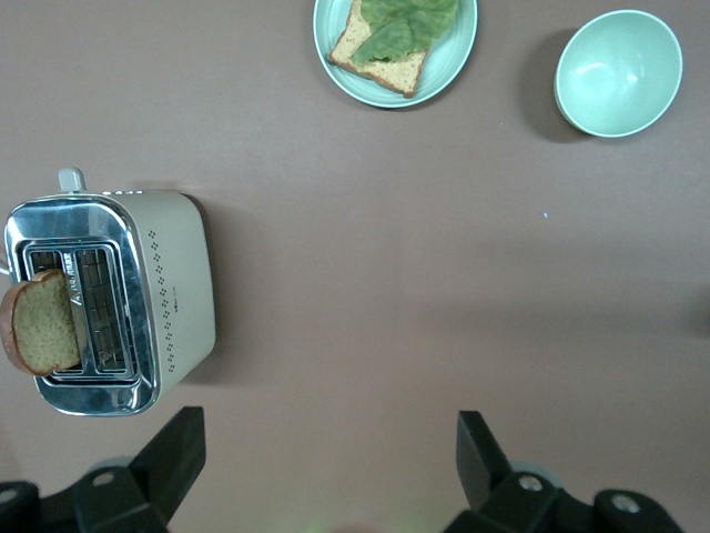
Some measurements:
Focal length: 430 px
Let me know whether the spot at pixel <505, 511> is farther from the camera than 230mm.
No.
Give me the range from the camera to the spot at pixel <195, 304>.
56.1cm.
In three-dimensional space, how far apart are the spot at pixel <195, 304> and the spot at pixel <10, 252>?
20.0cm.
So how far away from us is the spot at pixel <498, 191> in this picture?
57.0cm.
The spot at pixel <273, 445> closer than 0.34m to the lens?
No.
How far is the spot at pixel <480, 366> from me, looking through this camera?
62.0cm.
